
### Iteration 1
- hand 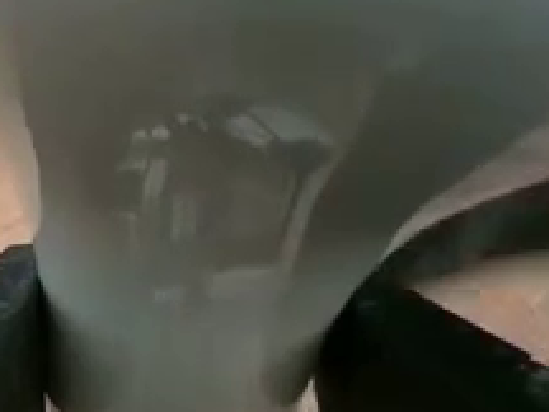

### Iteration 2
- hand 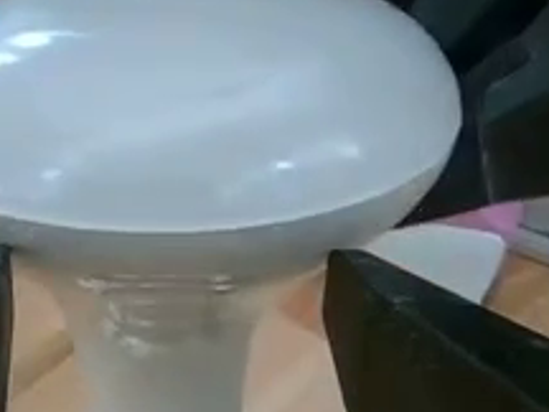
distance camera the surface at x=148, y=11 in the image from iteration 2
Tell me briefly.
120 mm, roughly.
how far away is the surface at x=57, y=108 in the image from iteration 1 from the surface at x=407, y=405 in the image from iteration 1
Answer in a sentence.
My estimate is 41 mm.
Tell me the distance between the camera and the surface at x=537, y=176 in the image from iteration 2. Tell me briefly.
Depth: 175 mm.
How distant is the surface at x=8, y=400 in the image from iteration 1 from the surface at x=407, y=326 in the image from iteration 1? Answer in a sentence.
The distance is about 39 mm.
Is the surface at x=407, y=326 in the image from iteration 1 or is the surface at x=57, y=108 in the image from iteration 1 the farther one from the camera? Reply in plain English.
Looks like the surface at x=407, y=326 in the image from iteration 1.
